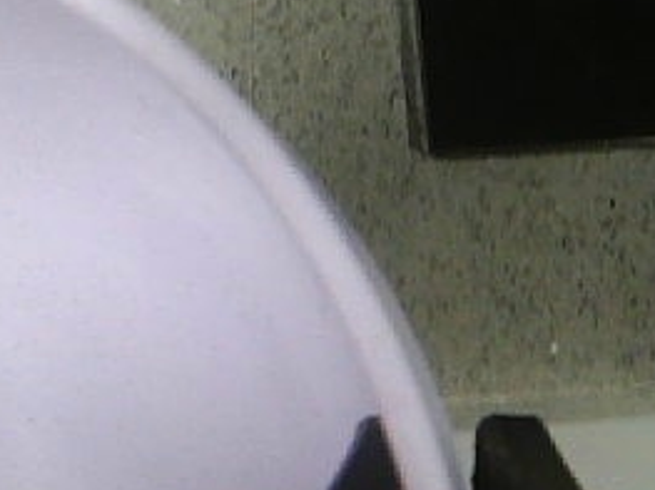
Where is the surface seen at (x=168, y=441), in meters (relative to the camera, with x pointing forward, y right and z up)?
(0.149, -0.018, -0.023)

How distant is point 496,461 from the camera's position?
104 millimetres

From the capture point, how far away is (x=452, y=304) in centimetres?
38.2

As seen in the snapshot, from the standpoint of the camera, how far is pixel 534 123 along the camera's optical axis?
0.406 meters

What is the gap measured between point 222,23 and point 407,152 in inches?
3.14

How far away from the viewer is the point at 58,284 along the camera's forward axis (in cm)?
15.1

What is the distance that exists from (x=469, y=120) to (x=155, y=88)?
28.2 centimetres

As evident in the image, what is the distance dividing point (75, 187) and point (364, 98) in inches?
10.65

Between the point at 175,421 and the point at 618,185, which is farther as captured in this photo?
the point at 618,185

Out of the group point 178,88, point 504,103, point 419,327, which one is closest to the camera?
point 178,88

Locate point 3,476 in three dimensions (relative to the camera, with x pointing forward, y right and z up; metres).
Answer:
(0.157, -0.039, -0.028)

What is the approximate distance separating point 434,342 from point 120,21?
0.877ft

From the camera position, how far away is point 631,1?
425 millimetres

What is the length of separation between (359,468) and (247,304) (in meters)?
0.040

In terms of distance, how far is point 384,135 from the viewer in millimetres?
405

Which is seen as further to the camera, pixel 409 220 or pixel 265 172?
pixel 409 220

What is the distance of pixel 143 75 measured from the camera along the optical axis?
131mm

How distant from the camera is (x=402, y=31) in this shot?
42.0 cm

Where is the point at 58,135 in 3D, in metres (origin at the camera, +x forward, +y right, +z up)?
(0.143, -0.030, 0.012)

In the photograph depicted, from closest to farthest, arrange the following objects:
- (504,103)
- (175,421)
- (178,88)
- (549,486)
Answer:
(549,486)
(178,88)
(175,421)
(504,103)

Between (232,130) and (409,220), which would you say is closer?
(232,130)

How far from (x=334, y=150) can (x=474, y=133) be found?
0.046 meters

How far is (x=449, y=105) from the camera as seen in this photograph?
0.407 metres
